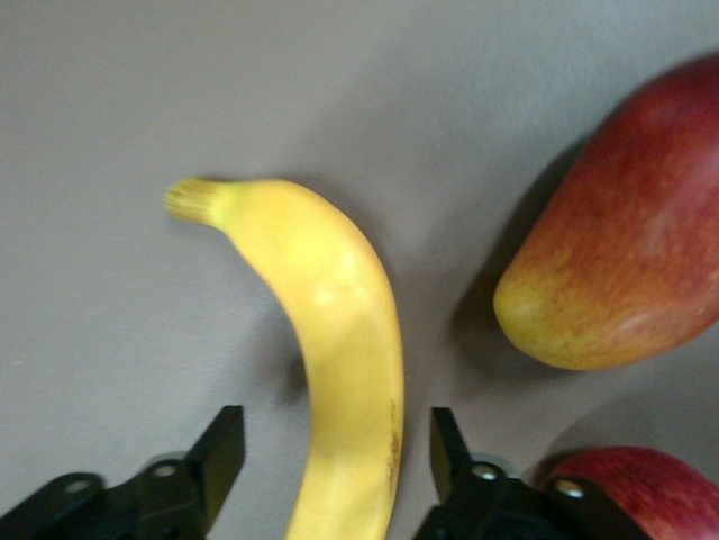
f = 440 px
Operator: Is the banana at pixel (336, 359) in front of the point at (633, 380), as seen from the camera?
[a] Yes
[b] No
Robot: a
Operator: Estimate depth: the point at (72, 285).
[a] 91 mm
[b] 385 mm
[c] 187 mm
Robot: c
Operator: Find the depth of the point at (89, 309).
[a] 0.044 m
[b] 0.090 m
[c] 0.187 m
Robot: c
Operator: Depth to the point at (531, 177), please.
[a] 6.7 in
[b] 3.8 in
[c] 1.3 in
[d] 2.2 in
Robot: a
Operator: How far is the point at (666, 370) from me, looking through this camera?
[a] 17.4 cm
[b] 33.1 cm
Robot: a
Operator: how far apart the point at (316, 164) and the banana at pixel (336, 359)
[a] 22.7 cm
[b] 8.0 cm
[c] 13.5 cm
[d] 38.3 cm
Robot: b
